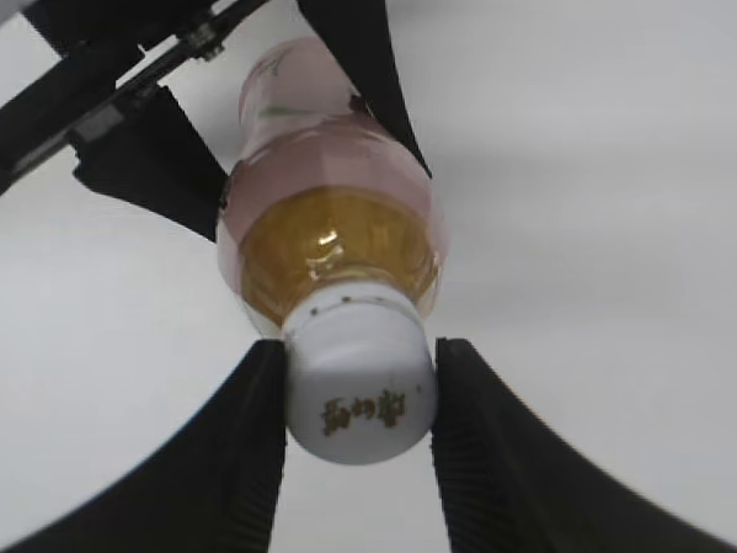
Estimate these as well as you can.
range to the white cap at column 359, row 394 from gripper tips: 0.7 inches
